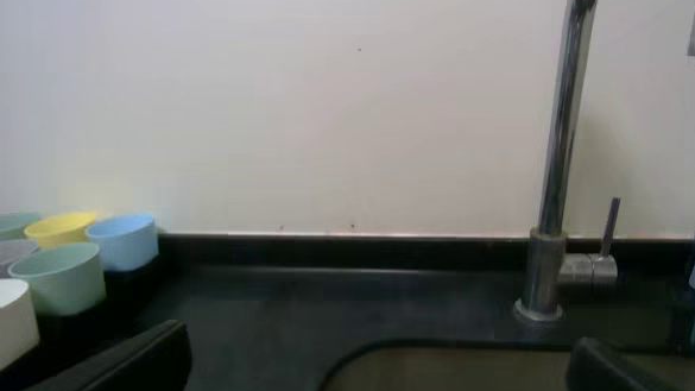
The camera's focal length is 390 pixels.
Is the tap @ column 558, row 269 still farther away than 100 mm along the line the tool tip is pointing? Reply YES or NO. YES
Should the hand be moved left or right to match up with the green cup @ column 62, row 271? left
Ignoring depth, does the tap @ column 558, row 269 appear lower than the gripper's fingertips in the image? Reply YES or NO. NO
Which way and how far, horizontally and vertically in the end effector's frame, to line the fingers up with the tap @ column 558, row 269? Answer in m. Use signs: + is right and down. 0.179, 0.162
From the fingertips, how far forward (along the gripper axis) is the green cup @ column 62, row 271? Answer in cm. 23.5
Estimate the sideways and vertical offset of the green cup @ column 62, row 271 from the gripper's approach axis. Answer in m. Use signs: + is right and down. -0.319, 0.155
